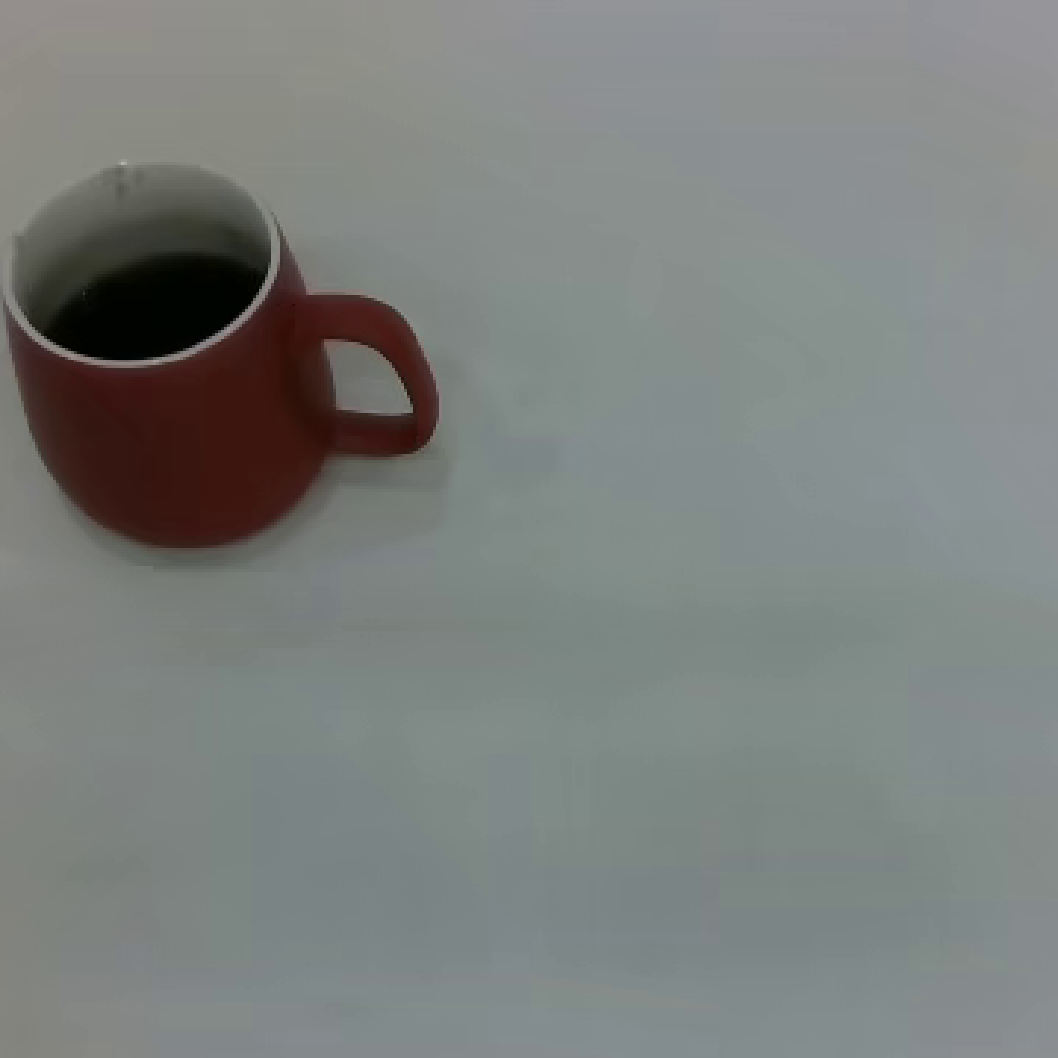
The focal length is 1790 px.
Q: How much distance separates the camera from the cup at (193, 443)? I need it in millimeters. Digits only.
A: 527
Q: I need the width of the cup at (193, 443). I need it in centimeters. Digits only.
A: 9.4
